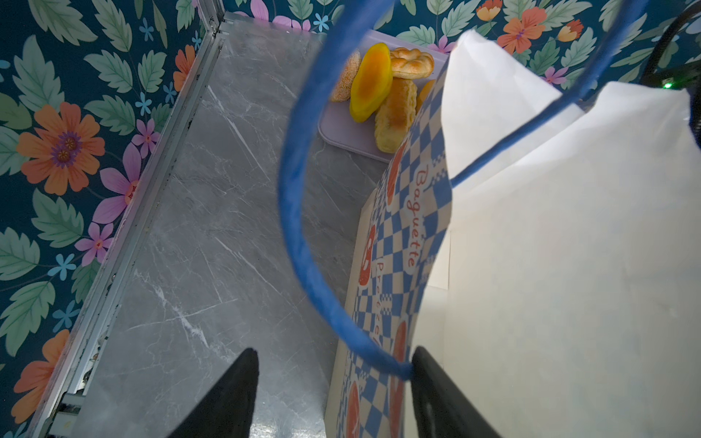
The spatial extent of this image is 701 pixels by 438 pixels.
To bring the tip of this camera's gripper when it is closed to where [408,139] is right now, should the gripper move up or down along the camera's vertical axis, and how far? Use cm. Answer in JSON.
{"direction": "up", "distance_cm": 8.7}

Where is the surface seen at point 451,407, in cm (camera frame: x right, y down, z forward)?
(2.8, 4.2, 5.9)

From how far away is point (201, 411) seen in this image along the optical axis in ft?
0.21

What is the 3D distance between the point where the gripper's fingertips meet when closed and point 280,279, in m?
0.27

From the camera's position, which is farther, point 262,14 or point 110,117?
point 262,14

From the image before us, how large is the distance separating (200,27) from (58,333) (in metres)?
0.54

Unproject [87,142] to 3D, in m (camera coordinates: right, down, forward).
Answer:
(-0.325, -0.097, 0.318)

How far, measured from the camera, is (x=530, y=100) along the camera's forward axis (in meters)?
0.12

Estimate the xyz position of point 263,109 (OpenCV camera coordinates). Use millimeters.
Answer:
(-130, -185, 433)

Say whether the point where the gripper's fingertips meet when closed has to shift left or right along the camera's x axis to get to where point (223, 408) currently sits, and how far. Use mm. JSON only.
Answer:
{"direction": "left", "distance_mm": 29}

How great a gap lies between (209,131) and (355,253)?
0.30 m

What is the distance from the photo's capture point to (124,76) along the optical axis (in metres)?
0.35

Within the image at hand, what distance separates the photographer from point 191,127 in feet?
1.34

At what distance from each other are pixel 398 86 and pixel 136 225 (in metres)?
0.46

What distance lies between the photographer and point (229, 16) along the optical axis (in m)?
0.50

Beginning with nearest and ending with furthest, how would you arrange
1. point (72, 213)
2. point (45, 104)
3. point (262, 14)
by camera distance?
point (45, 104) → point (72, 213) → point (262, 14)

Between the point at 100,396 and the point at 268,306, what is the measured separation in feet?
0.69

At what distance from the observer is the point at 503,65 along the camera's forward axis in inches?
4.69

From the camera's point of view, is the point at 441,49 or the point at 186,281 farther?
the point at 441,49

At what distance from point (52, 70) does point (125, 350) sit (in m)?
0.31

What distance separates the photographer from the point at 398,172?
12.0cm

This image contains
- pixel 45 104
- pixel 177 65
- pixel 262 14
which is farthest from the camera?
pixel 262 14

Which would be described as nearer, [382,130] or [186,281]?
[186,281]

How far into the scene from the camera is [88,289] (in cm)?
35.5

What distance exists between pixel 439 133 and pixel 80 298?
492mm

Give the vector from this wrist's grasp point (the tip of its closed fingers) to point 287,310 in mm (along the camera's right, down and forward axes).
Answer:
(-67, 64, 245)

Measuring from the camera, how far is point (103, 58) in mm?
320
